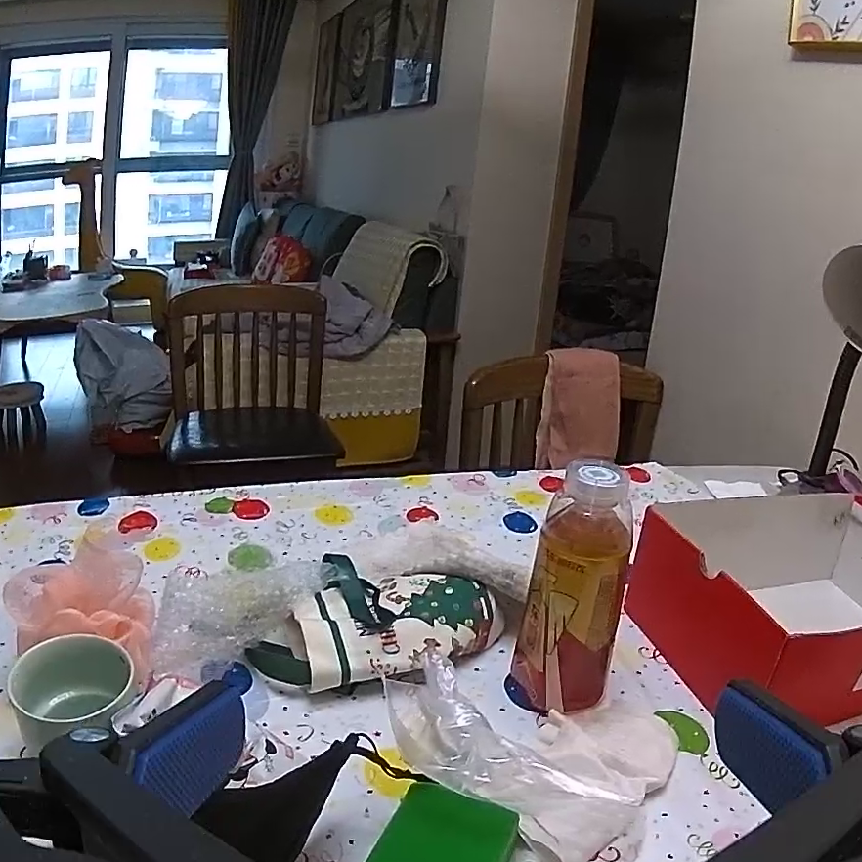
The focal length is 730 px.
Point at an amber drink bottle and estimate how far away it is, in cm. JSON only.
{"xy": [573, 590], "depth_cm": 47.1}
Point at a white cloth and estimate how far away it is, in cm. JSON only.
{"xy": [602, 766], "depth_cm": 45.1}
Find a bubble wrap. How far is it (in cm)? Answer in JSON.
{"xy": [240, 610], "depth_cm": 54.3}
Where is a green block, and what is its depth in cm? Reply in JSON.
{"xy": [441, 840], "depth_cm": 36.7}
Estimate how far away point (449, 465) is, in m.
2.390
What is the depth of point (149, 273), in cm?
372.3
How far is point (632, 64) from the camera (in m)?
3.447
